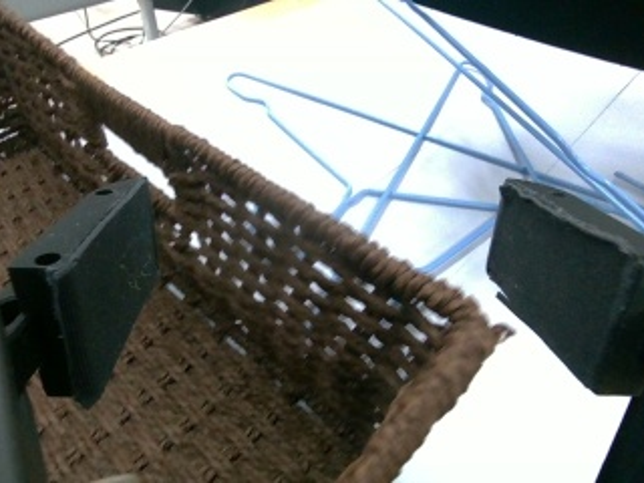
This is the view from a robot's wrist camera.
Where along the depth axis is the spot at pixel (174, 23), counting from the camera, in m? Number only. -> 2.006
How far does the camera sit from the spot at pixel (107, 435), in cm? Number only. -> 19.9
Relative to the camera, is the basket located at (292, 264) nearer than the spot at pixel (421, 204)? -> Yes.
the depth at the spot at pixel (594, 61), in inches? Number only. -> 20.7
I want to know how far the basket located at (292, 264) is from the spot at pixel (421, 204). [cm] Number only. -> 19.1
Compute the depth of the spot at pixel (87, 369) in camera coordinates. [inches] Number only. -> 2.8
